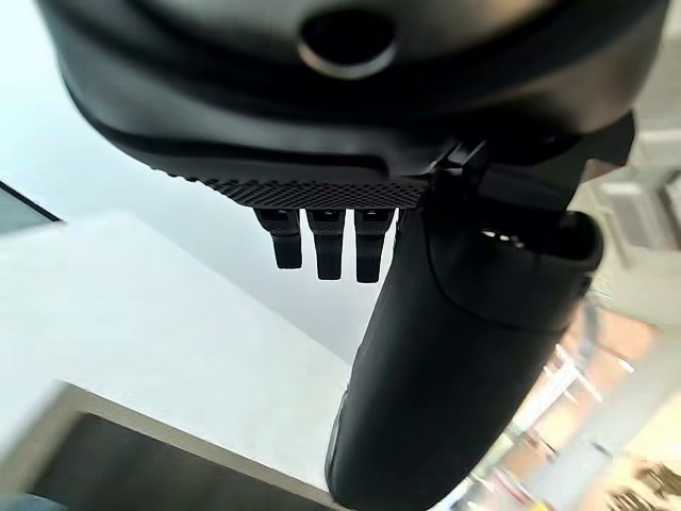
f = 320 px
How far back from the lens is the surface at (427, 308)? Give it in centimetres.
6.6 cm
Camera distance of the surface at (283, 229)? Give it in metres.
0.130 m
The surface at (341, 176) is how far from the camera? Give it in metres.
0.060 m
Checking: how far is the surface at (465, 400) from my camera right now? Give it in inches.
2.8 in
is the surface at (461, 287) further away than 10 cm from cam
no
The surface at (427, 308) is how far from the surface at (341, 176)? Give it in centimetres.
3.1 cm
